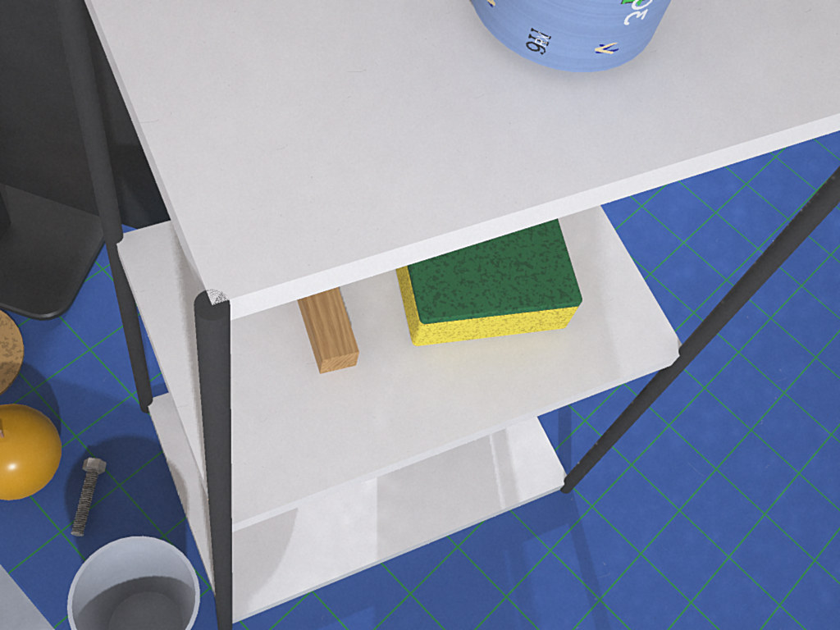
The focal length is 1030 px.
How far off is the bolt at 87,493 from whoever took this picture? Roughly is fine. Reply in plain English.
In this image, the depth of the bolt at 87,493 is roughly 33 inches.
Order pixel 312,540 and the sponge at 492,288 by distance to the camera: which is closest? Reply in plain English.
The nearer to the camera, of pixel 312,540 and the sponge at 492,288, is the sponge at 492,288.
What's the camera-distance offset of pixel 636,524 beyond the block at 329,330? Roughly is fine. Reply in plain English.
Subtracting the depth of the block at 329,330 from that of pixel 636,524 gives 12 inches.
